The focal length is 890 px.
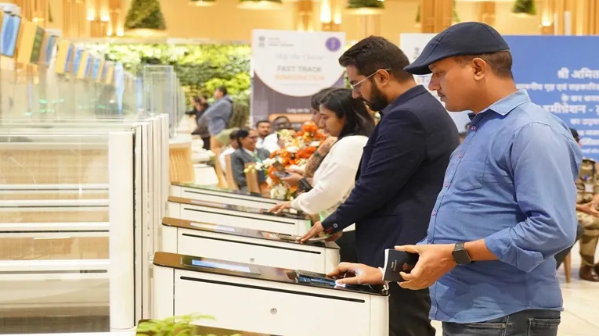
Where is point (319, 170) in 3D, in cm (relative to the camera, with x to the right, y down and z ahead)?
(8, 1, 373)

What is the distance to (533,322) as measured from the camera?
6.66 ft

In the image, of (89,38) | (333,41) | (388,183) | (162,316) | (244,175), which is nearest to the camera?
(162,316)

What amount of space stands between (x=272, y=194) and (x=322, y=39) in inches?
221

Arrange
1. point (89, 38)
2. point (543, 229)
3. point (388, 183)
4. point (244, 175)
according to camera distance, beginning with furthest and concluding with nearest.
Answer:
point (89, 38) → point (244, 175) → point (388, 183) → point (543, 229)

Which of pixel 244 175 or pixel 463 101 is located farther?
pixel 244 175

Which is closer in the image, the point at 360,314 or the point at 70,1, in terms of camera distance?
the point at 360,314

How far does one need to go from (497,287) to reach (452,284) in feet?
0.37

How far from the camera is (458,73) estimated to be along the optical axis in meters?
2.04

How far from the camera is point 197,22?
31775 mm

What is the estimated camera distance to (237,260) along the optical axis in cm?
325

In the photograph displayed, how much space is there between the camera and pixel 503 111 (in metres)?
2.00

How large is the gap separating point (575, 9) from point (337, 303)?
550 inches

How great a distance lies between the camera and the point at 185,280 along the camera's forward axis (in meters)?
2.29

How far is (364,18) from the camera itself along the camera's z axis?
28064 millimetres

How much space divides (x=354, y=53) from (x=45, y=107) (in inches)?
239

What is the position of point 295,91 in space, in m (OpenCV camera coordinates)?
(-0.05, -0.92, 10.57)

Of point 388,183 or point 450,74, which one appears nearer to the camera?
point 450,74

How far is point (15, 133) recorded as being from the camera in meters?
2.63

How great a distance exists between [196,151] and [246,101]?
17.6 ft

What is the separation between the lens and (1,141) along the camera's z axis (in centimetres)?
253

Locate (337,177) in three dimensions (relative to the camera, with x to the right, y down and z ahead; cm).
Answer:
(16, 4, 360)

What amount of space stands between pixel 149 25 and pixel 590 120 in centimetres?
1146
